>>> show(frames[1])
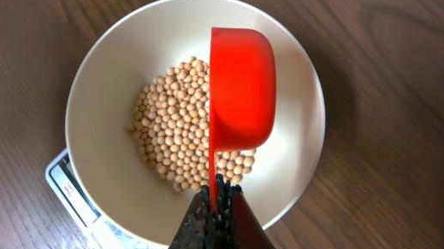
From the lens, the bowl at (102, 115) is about 20 centimeters away.
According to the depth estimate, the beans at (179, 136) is 23 centimeters from the camera.
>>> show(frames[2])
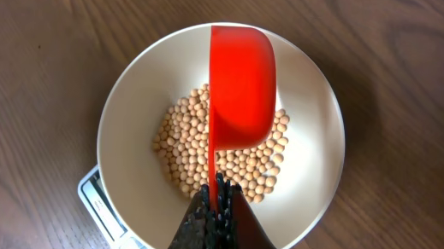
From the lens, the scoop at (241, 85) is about 10 centimeters away.
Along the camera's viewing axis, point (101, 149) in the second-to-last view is 20 centimeters out.
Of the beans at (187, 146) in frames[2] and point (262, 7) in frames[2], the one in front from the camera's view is the beans at (187, 146) in frames[2].
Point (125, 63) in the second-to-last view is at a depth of 21 centimeters.
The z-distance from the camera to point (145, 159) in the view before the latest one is 23 centimeters.
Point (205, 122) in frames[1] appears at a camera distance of 23 centimeters.
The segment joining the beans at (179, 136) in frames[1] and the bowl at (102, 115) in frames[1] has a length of 6 centimeters.
